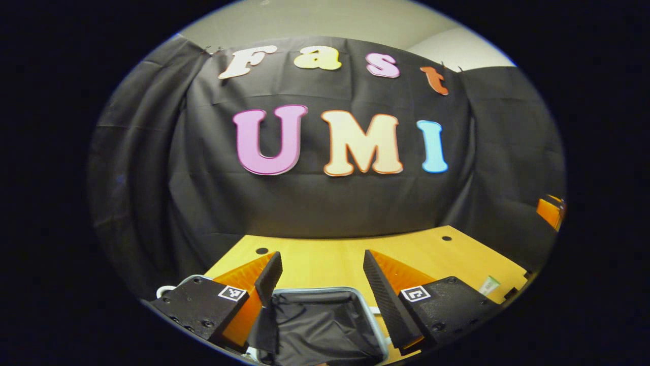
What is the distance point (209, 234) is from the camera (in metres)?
0.646

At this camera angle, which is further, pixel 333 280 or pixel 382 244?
pixel 382 244

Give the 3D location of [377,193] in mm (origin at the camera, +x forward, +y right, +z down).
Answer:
(625, 210, 33)

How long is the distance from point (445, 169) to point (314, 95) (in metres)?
0.686

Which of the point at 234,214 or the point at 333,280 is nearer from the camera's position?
the point at 333,280

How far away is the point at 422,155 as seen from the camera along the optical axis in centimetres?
60.2

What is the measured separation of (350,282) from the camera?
0.376 meters

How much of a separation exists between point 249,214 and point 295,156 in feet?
1.170

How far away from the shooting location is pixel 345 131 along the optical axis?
0.568 m

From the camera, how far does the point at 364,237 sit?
0.665 metres

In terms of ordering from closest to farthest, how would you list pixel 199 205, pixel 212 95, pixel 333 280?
1. pixel 333 280
2. pixel 212 95
3. pixel 199 205

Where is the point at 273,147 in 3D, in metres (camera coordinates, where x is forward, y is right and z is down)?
(0.573, -0.194, -0.166)

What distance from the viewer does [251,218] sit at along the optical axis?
65.5 cm

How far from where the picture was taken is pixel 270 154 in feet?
1.898

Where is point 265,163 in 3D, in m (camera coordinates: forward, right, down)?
(0.584, -0.228, -0.101)

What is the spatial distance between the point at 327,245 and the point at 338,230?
94 millimetres

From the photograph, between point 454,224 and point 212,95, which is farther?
point 454,224

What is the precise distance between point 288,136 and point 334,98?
0.246 m

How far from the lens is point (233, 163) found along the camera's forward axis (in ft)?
1.914

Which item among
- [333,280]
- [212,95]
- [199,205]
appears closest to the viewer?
[333,280]

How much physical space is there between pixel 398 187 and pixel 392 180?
49 mm

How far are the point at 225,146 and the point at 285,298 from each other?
641 millimetres

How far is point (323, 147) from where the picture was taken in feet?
1.895
